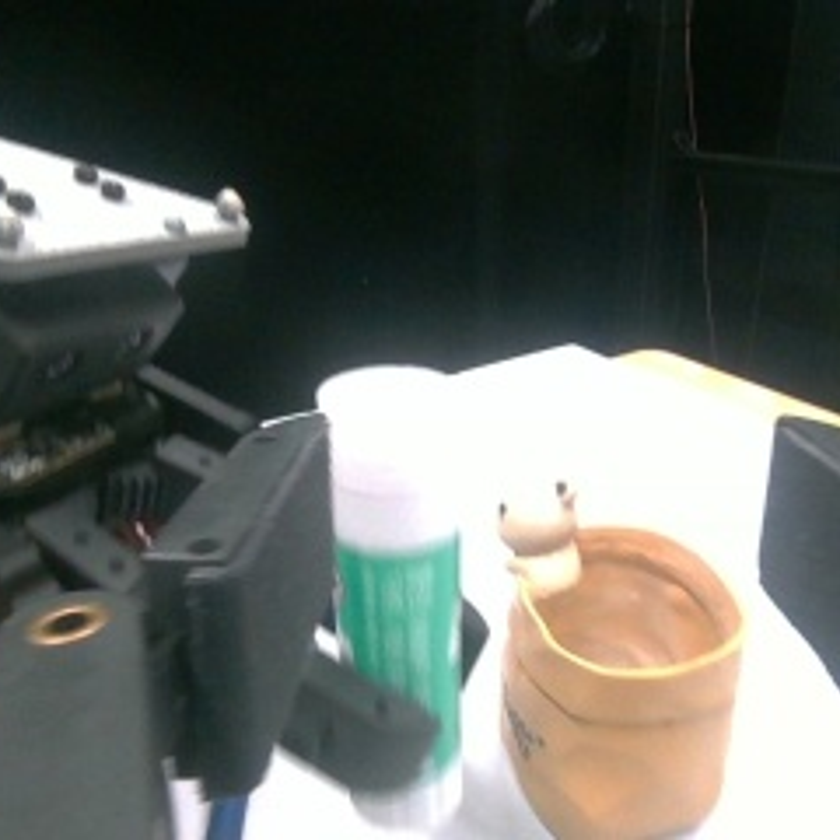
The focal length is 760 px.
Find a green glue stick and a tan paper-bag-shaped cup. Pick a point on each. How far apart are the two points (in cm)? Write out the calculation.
Green glue stick: pixel (390, 474), depth ≈ 13.4 cm
Tan paper-bag-shaped cup: pixel (621, 645), depth ≈ 26.7 cm
Difference across the image ≈ 9.7 cm
Depth difference = 26.7 - 13.4 = 13.3 cm
Straight-line distance = √(difference across the image² + depth difference²) = √(9.7² + 13.3²) = 16.5 cm
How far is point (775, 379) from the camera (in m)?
1.49
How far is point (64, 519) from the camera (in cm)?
15.3
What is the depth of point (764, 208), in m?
1.37
